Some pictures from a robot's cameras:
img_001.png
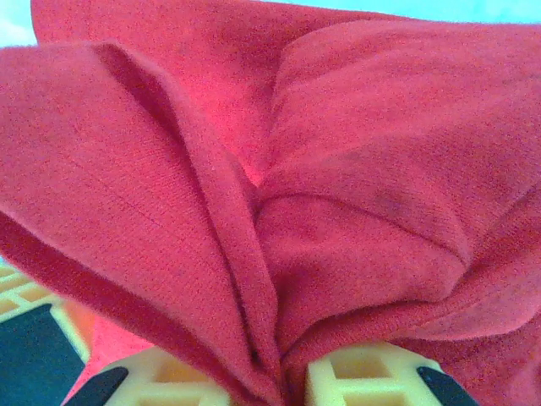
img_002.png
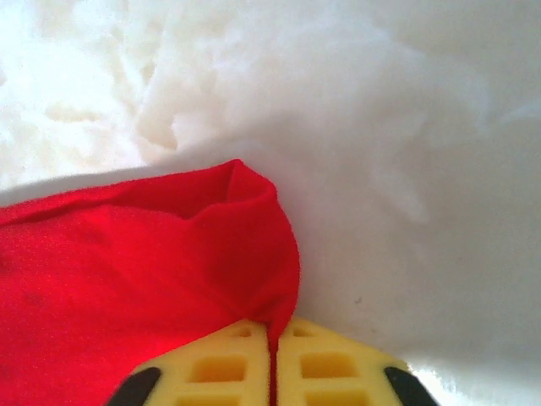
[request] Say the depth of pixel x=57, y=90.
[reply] ~10.5 cm
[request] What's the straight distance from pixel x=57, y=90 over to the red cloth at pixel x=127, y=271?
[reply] ~6.2 cm
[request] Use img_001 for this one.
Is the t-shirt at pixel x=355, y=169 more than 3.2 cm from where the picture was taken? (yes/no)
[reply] yes
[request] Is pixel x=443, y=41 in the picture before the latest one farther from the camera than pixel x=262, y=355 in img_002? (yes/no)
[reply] yes
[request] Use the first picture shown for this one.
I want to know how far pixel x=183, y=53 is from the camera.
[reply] ~13.2 cm
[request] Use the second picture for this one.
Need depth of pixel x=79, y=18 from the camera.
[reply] ~9.8 cm
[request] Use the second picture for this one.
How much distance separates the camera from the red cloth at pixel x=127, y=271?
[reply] ~10.3 cm
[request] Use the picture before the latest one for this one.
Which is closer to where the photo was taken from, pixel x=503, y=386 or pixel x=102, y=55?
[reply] pixel x=102, y=55
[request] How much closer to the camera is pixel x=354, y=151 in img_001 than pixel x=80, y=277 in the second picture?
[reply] 3.0 cm
